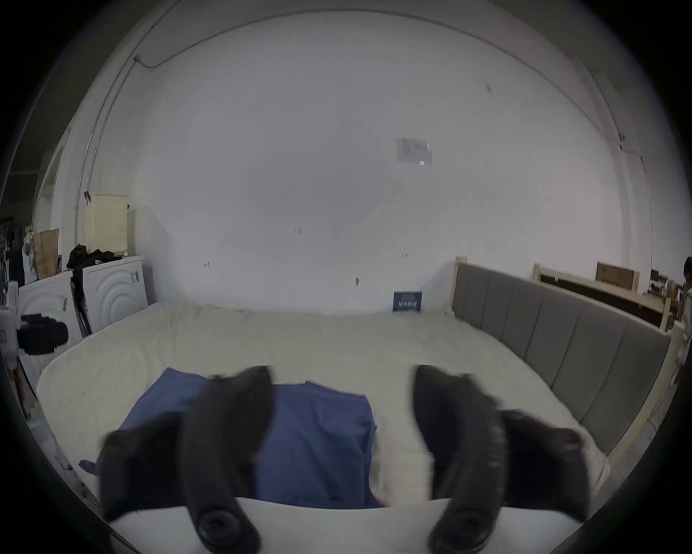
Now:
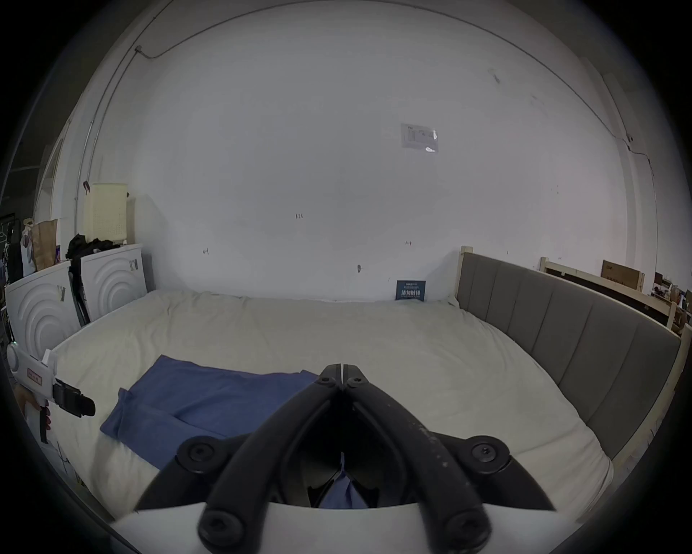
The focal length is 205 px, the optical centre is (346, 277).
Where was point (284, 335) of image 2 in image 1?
[287, 347]
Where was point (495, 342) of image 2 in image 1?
[490, 349]
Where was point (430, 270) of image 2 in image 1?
[426, 281]
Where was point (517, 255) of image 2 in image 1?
[511, 263]
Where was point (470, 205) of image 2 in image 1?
[464, 216]
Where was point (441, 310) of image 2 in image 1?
[437, 320]
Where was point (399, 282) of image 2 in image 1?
[396, 294]
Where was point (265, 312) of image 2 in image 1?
[267, 325]
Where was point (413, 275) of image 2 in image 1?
[409, 286]
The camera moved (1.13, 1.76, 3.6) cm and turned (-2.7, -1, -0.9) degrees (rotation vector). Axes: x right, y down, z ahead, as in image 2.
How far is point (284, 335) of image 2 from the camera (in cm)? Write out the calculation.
In image 1: (287, 347)
Lens distortion: small
With the camera's turn undone = (287, 347) rotated by (2.7, 1, 0.9) degrees = (291, 335)
Shift in x = 291 - 284 = 7 px, too small to triangulate
Estimated depth ~ 70.9 cm
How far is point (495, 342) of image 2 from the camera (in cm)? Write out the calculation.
In image 1: (490, 349)
Lens distortion: too large to triangulate
Estimated depth ~ 59.2 cm
